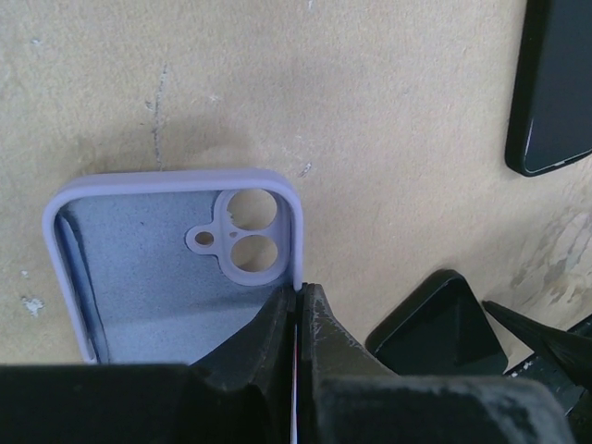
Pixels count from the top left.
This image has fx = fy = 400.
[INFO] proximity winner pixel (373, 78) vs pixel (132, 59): Pixel (132, 59)
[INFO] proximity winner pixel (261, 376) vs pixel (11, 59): Pixel (261, 376)
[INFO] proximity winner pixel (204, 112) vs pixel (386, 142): Pixel (204, 112)
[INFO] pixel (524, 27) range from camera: 177 millimeters
